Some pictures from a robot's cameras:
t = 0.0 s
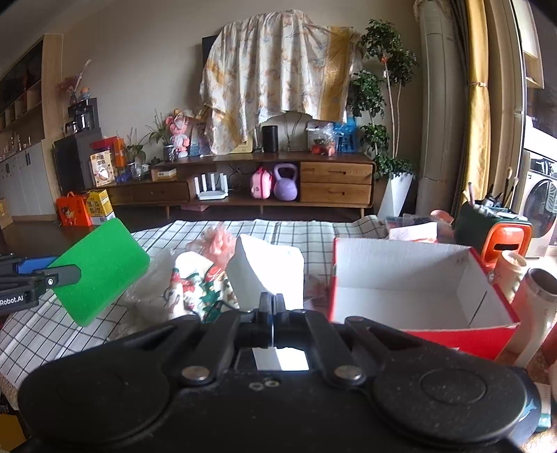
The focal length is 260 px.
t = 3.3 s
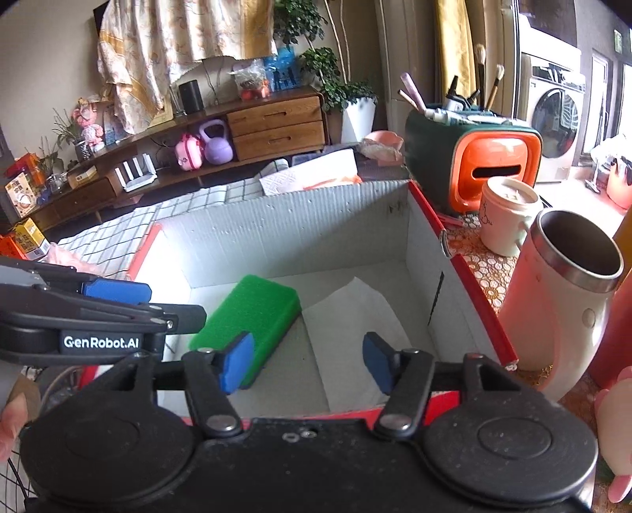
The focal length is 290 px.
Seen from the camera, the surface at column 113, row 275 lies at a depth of 41.1 cm.
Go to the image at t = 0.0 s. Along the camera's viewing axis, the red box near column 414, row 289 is 44.8 cm out.
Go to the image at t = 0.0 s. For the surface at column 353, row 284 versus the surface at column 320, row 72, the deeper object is the surface at column 320, row 72.
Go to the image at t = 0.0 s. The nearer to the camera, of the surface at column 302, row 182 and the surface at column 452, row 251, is the surface at column 452, row 251.
